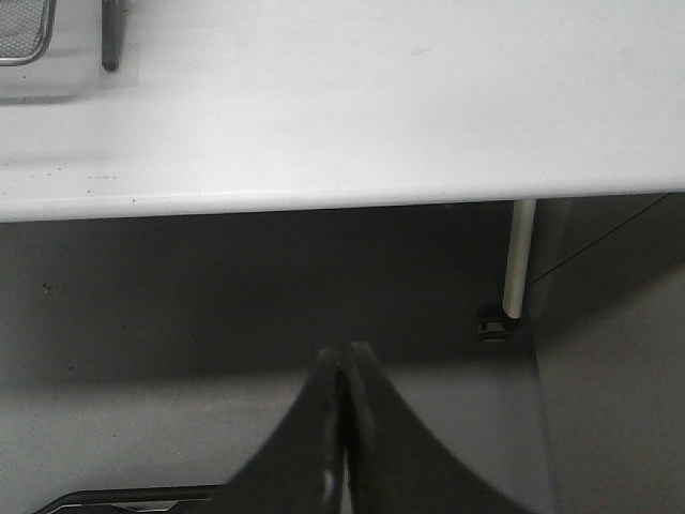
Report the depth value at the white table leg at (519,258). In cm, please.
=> 89.6 cm
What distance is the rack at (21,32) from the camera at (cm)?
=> 37.1 cm
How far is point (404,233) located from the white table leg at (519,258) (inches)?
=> 12.0 in
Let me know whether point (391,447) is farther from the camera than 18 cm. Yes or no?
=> no
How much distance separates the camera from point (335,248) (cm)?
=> 113.5 cm
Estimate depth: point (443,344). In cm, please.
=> 108.0 cm
